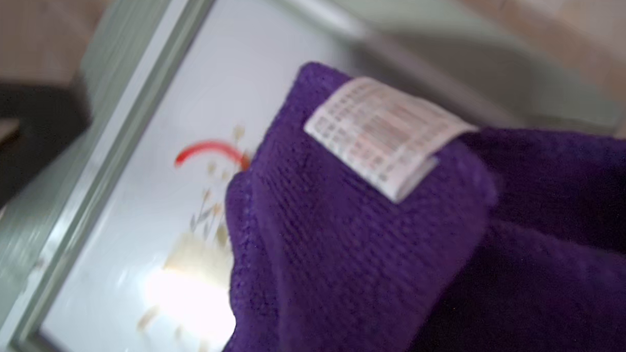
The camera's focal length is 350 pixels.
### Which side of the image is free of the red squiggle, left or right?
right

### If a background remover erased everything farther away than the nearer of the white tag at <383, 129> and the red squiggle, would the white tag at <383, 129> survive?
yes

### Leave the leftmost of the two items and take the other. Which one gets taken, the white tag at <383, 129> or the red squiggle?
the white tag

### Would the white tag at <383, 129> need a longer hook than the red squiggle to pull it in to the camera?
no

